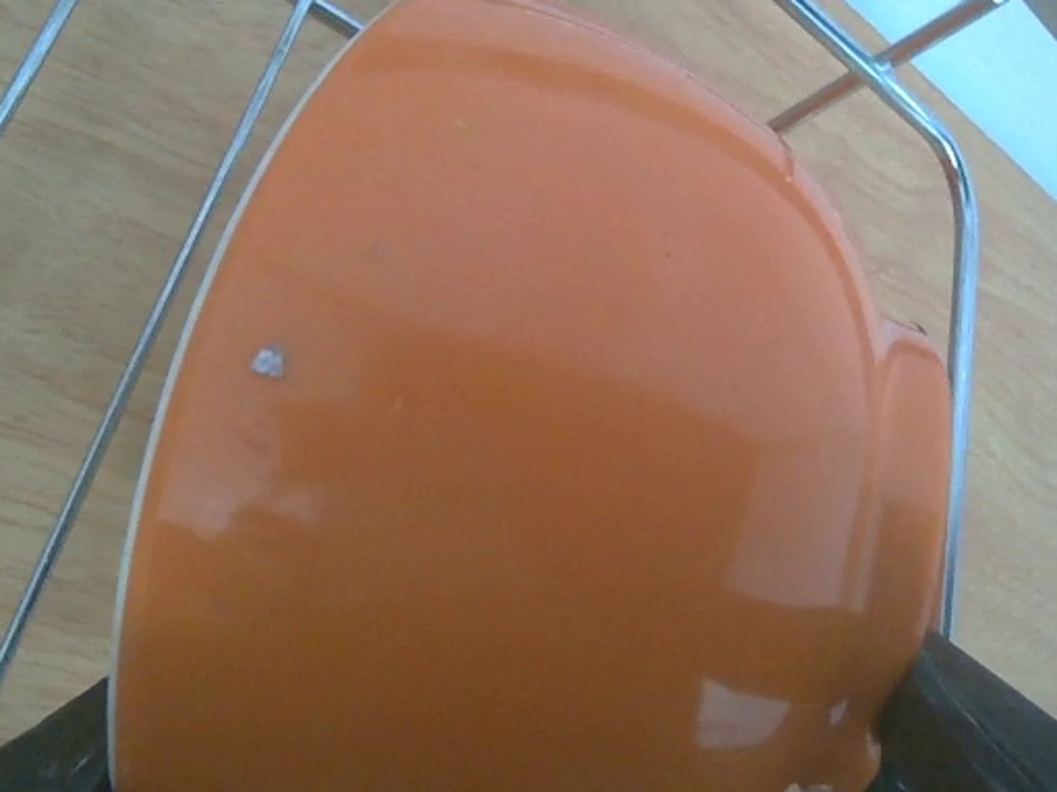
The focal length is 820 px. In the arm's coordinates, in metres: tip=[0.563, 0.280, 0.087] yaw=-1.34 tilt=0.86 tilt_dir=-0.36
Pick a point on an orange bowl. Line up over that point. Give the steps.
Orange bowl: pixel (548, 477)
Where the gripper would land: (546, 633)
Gap right in the picture ≈ -0.019 m
Gap up in the picture ≈ 0.016 m
Picture right, in the arm's axes = (cos(yaw), sin(yaw)) = (cos(-1.34), sin(-1.34)) = (0.229, -0.973)
Picture up, in the arm's axes = (-sin(yaw), cos(yaw)) = (0.973, 0.229)
Move = gap right * picture right + gap up * picture up = -0.019 * (0.229, -0.973) + 0.016 * (0.973, 0.229) = (0.011, 0.022) m
New position = tip + move = (0.563, 0.280) + (0.011, 0.022) = (0.574, 0.302) m
Length of the move = sqrt(0.011^2 + 0.022^2) = 0.025 m
Lined up before the move (within 0.02 m)? 0.025 >= 0.02, so no
